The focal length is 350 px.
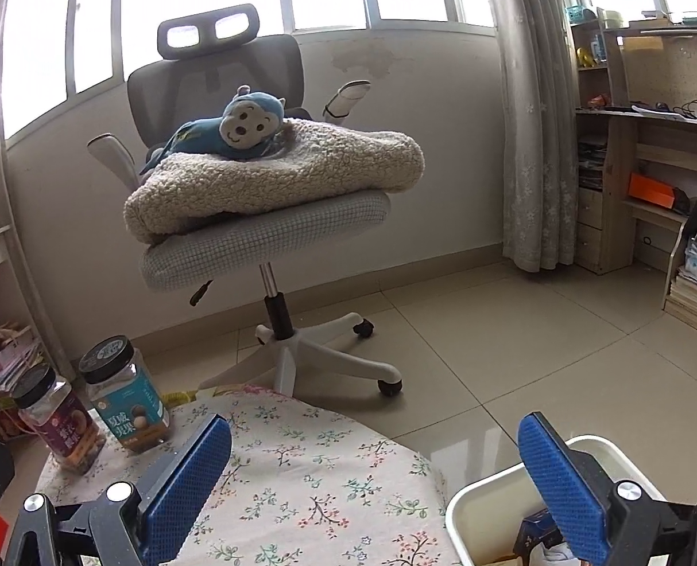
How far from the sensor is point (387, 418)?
0.792 metres

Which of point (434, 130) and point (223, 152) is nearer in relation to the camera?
point (223, 152)

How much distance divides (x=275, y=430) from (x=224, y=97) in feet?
2.985

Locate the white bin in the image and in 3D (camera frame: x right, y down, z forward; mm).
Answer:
(469, 504), at (126, 235, 307)

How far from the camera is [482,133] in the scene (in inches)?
53.28

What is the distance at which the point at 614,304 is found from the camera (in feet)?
3.429

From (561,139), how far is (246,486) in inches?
57.61

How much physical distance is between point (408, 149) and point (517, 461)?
660 millimetres

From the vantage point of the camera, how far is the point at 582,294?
1153mm

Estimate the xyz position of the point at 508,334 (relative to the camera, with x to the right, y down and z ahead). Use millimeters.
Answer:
(497, 154, 1016)

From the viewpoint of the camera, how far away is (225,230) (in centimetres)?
54.0

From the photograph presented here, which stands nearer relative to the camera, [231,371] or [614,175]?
[231,371]

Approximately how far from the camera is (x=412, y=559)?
0.250m

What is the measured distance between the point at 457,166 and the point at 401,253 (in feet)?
1.458

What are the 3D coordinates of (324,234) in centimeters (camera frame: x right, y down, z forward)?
(-4.1, -8.1, 59.2)

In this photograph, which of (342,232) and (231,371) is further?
(231,371)

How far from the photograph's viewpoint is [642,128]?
106.0 cm

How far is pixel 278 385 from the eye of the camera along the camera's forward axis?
31.82 inches
